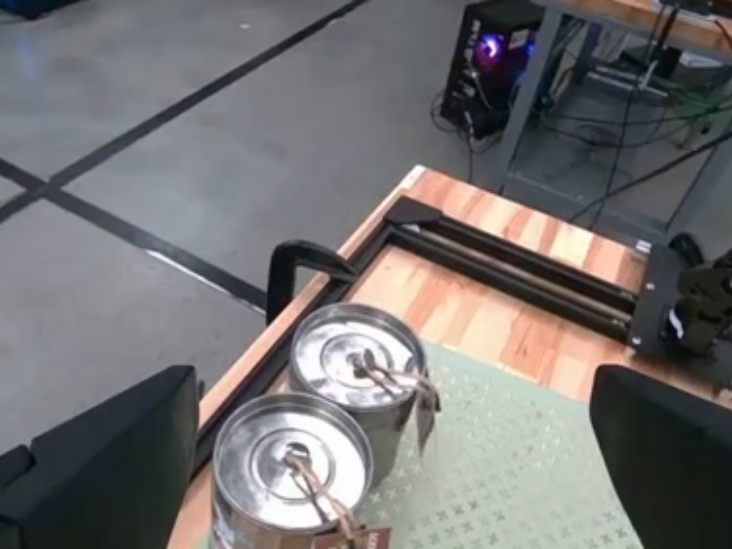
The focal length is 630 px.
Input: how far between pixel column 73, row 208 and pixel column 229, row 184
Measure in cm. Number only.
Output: 54.4
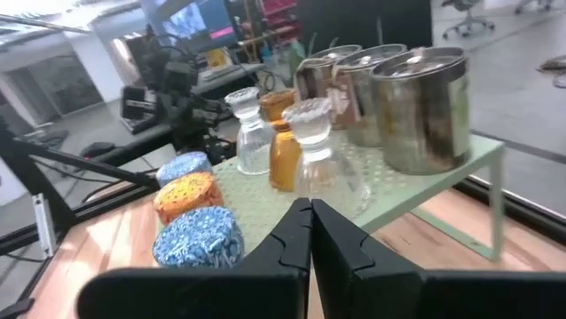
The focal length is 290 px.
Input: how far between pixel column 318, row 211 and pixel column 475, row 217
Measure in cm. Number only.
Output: 39.6
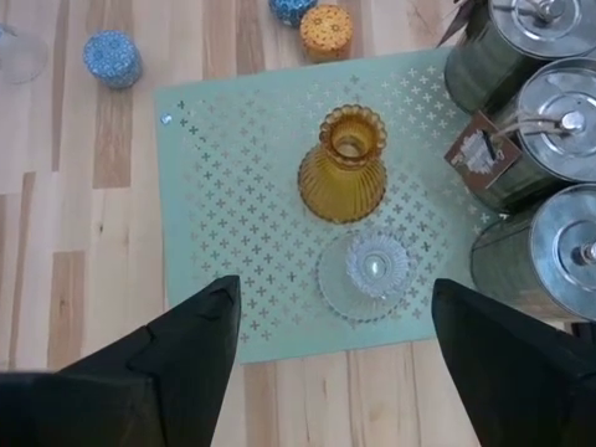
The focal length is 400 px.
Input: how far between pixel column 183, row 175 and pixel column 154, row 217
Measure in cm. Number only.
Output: 17.3
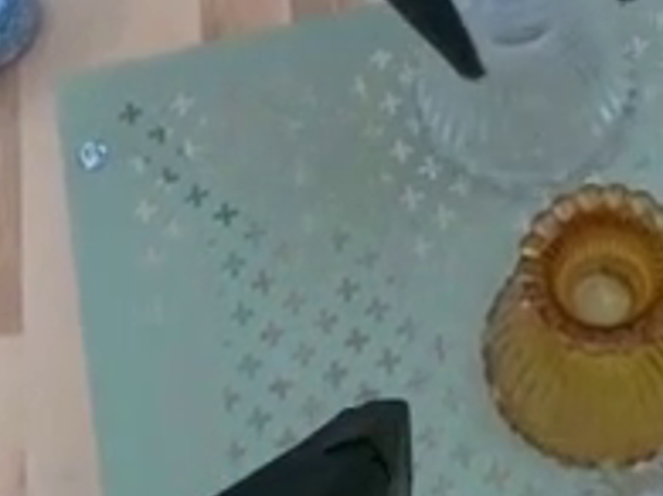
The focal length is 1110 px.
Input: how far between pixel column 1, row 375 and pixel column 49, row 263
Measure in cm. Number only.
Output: 5.3
